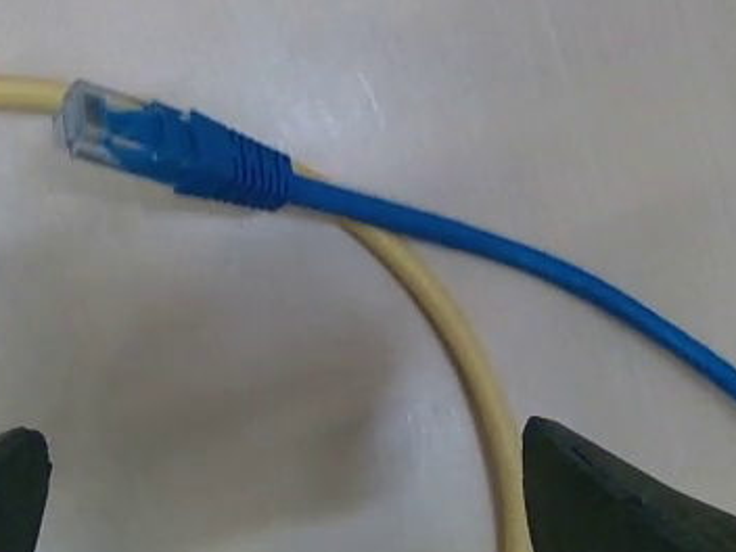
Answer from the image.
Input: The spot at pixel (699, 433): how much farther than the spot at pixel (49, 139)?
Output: By about 1.9 inches.
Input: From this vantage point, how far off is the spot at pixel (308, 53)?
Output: Roughly 7.1 inches from the viewpoint.
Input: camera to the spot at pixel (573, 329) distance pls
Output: 7.9 inches.
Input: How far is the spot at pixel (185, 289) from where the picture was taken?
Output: Maybe 6.9 inches.
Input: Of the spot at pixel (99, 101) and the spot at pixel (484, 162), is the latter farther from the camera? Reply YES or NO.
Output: YES.
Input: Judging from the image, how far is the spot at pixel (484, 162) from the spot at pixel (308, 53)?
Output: approx 1.8 inches
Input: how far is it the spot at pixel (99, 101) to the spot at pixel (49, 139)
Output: I get 0.7 inches.
